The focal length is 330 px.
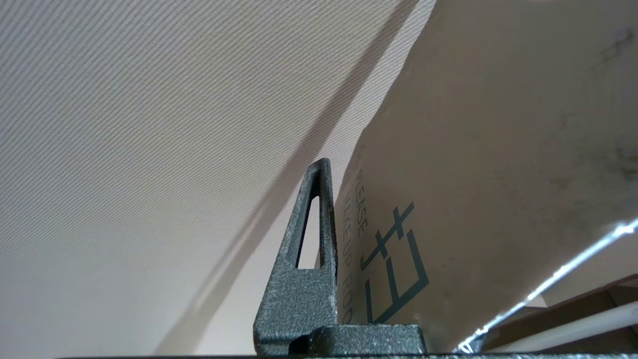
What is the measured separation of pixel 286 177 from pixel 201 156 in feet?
0.162

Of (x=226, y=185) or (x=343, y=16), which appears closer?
(x=343, y=16)

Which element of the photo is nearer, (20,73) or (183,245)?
(20,73)

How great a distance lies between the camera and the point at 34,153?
15.6 centimetres

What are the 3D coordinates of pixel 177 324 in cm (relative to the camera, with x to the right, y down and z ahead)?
(-15.7, 15.7, 36.4)

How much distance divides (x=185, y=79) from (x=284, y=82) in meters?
0.043

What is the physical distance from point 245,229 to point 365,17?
0.513 ft

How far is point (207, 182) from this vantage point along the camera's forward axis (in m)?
0.187

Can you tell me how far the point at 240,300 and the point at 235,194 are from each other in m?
0.177

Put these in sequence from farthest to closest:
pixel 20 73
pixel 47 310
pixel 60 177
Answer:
pixel 47 310
pixel 60 177
pixel 20 73

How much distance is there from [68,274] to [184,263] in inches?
3.32

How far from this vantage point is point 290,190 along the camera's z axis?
0.669 ft

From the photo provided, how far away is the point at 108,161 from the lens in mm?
167

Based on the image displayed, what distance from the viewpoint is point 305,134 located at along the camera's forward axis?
171mm

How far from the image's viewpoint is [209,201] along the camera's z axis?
0.201 m

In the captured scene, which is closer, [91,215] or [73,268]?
[91,215]

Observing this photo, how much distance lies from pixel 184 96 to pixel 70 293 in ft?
0.762

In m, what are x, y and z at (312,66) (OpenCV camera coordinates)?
(-0.002, -0.052, 0.145)

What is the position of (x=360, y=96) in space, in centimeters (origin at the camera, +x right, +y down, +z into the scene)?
(2.0, -4.2, 15.8)

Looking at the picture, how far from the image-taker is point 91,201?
18.8 cm

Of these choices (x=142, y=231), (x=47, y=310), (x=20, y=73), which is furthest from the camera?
(x=47, y=310)

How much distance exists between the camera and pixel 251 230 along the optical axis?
0.233 metres

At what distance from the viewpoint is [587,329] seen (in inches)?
30.30
